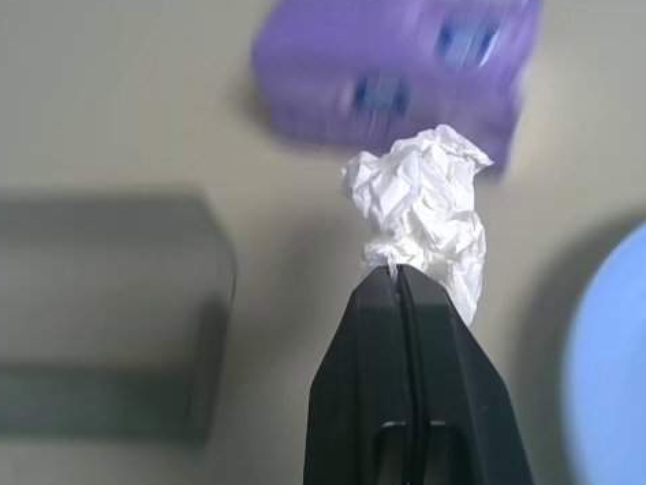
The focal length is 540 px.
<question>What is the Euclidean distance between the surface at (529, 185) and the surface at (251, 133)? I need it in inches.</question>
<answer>5.5 inches.</answer>
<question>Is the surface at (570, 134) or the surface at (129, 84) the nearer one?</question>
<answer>The surface at (570, 134).</answer>
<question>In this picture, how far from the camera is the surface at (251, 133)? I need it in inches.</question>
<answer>11.2 inches.</answer>
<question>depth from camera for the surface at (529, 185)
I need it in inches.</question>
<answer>9.7 inches.</answer>
